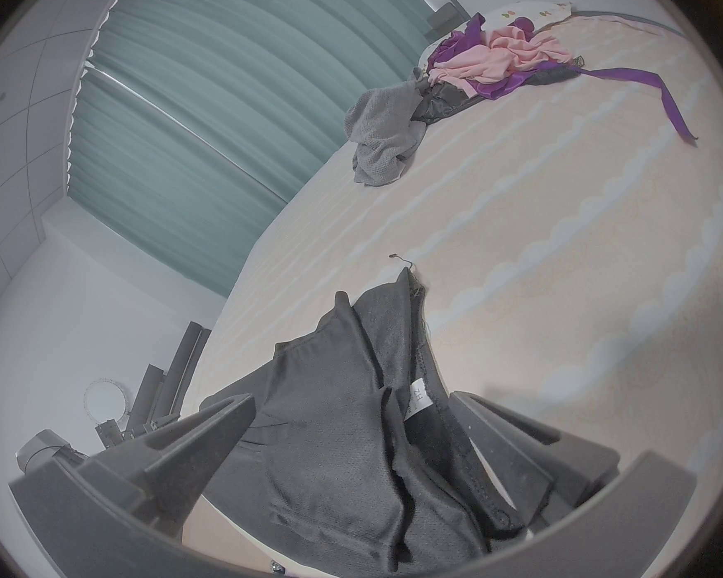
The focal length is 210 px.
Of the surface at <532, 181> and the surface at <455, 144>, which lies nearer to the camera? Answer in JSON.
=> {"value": "surface at <532, 181>"}
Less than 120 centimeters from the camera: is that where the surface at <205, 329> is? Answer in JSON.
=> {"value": false}
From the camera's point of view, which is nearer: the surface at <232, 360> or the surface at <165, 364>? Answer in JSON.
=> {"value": "surface at <232, 360>"}
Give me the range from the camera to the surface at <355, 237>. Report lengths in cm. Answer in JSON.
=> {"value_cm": 31.5}
